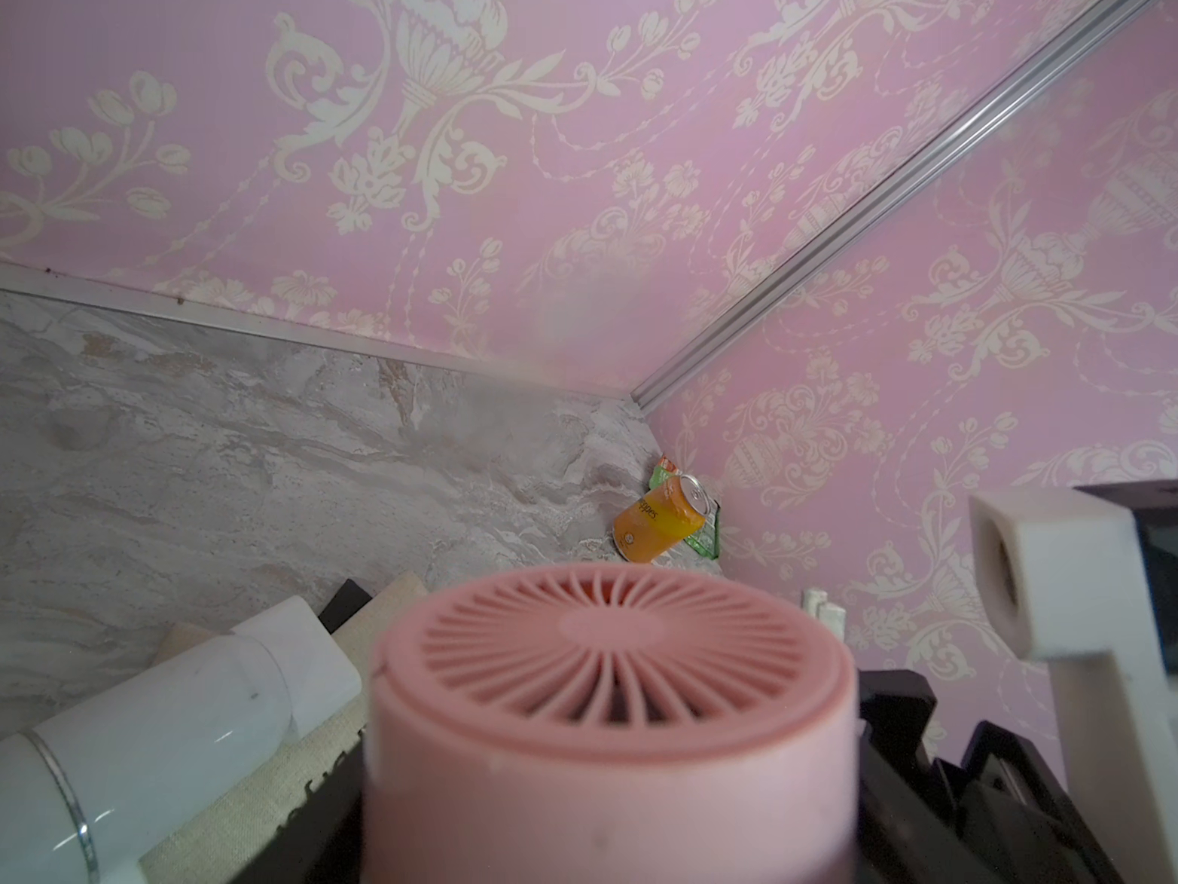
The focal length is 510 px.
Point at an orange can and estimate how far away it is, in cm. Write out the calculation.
Position in the image: (662, 518)
Edges: (617, 547), (703, 490)
Apparent span = sqrt((703 - 617)^2 + (547 - 490)^2) = 103 px
Real span ≈ 12.2 cm
Depth = focal length * real span / apparent span = 510 * 12.2 / 103 = 60.4 cm
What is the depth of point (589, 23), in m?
0.381
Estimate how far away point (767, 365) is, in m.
0.840
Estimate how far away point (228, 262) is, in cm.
40.9
